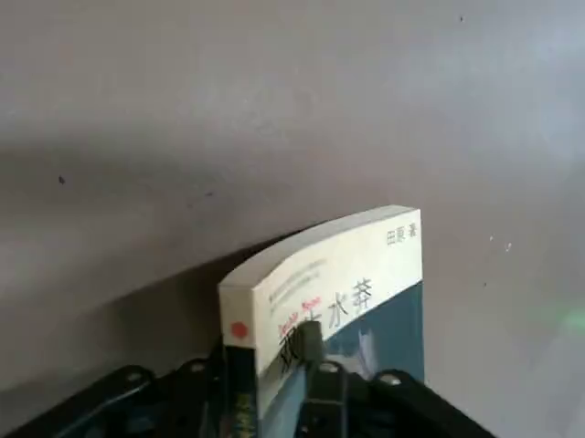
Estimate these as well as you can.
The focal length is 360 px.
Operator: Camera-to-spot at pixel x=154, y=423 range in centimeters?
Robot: About 8 cm.
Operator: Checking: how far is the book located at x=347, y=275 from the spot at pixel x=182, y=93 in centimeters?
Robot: approx 11 cm
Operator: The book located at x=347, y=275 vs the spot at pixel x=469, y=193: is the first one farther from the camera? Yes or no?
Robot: no
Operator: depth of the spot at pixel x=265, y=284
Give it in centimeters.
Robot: 12 cm from the camera.
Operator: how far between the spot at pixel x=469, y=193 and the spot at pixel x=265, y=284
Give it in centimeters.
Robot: roughly 25 cm
